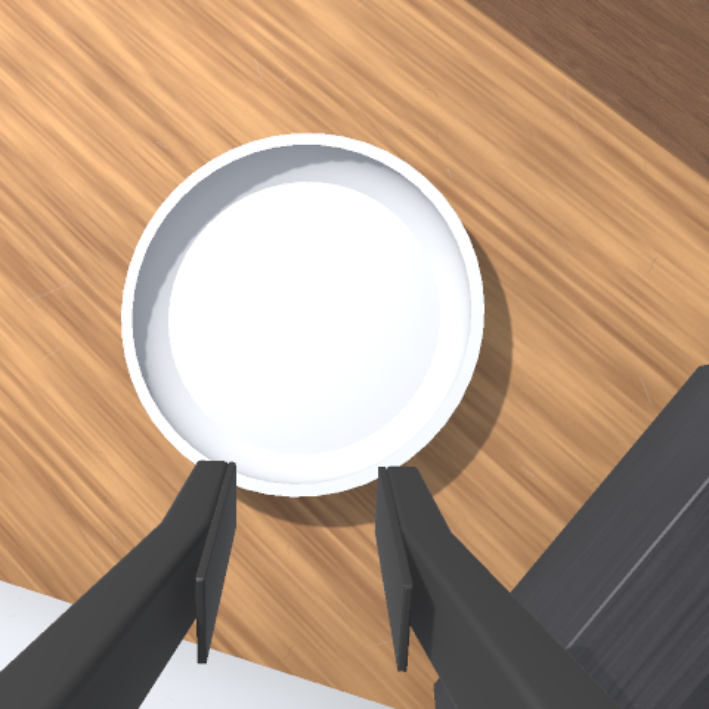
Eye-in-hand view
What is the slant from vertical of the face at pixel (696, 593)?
90°.
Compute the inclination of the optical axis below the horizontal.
83°.
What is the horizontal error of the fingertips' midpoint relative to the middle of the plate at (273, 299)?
2 inches.
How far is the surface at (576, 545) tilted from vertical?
0°.
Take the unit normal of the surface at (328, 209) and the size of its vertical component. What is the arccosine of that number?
0°.
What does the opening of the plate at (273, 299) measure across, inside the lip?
5 inches.
